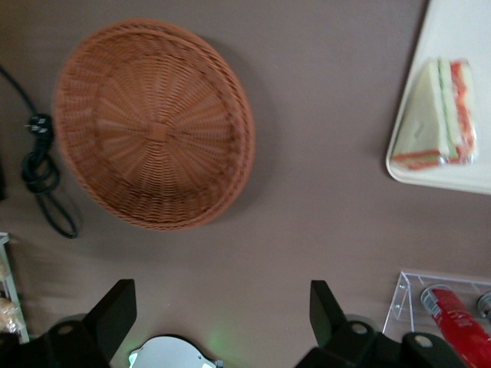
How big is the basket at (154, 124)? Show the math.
True size ≈ 29.0 cm
Opposite edges: (95, 33), (215, 217)
Apparent size = √((215 - 95)² + (217 - 33)²) = 220 px
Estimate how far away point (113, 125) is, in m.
0.461
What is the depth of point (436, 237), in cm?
47.0
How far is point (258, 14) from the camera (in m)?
0.392
